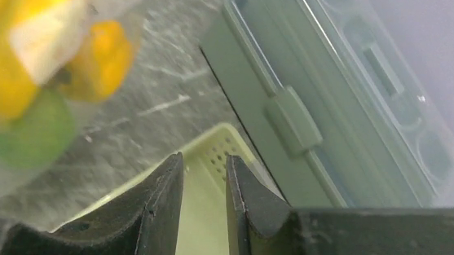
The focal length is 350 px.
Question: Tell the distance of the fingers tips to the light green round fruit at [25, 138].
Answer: 16.6 centimeters

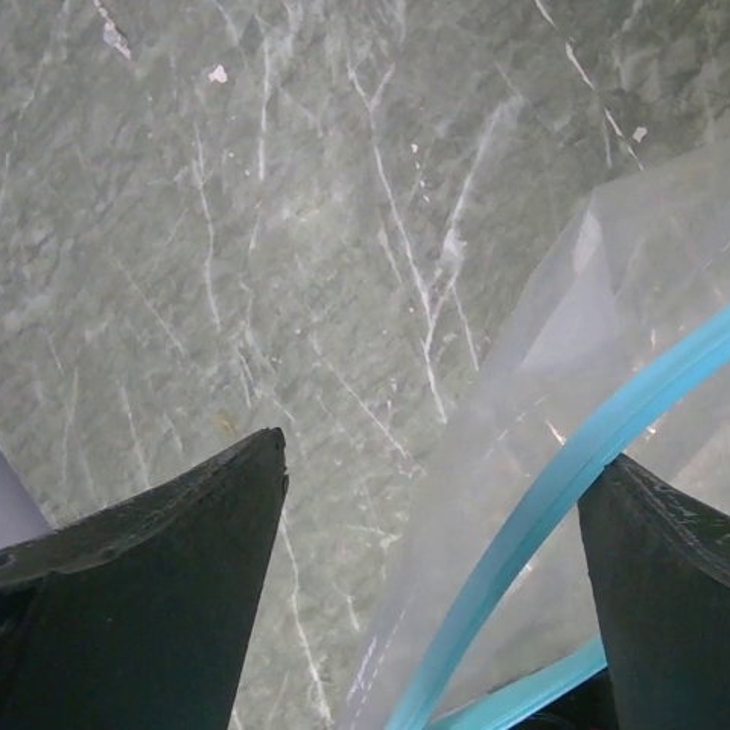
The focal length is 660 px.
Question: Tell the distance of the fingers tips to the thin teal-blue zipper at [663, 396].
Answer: 5.3 centimeters

